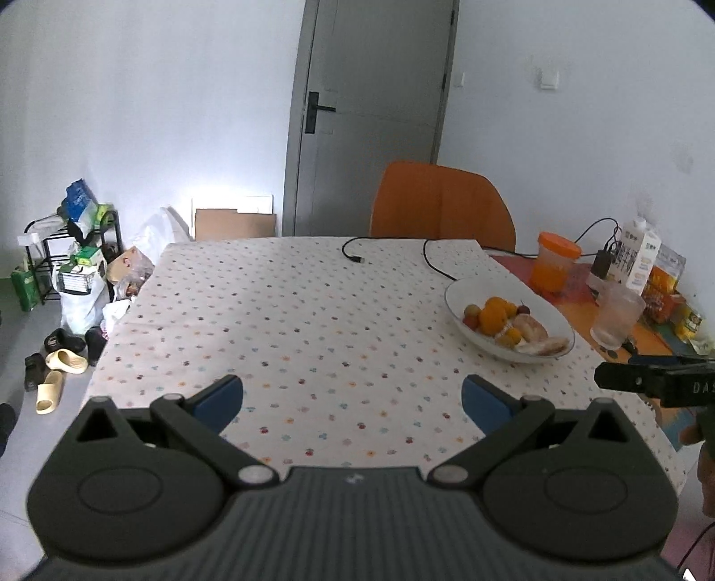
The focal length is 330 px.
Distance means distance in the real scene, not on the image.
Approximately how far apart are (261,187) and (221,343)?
1544mm

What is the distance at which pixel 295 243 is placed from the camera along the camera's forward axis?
2.124 feet

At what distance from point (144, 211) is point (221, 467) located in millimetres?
1977

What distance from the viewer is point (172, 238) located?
146.5 cm

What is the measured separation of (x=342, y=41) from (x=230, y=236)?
123.9 cm

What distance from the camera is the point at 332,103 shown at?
1560mm

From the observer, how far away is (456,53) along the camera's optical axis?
4.888 ft

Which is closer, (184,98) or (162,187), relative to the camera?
(184,98)

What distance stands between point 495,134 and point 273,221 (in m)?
1.25

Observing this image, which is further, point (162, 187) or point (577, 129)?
point (162, 187)

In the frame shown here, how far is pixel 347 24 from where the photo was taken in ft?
4.37

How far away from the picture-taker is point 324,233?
192.3cm

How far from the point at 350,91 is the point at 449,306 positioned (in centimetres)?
159.2

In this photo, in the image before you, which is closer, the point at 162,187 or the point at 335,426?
the point at 335,426

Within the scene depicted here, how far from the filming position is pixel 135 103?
125.7 centimetres

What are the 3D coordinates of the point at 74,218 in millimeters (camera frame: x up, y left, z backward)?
(416, 1467, -1237)

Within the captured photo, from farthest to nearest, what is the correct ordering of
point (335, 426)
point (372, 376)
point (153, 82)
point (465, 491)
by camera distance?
1. point (153, 82)
2. point (372, 376)
3. point (335, 426)
4. point (465, 491)

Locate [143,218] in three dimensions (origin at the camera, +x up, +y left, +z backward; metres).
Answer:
(0.454, 1.211, -1.584)

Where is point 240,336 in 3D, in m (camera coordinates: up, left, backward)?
(-0.046, 0.139, -0.385)

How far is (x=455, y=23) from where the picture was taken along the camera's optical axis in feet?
4.61

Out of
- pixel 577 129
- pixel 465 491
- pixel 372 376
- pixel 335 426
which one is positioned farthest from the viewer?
pixel 577 129

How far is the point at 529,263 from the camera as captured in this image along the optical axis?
30.02 inches

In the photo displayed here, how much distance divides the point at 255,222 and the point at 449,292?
4.889 ft
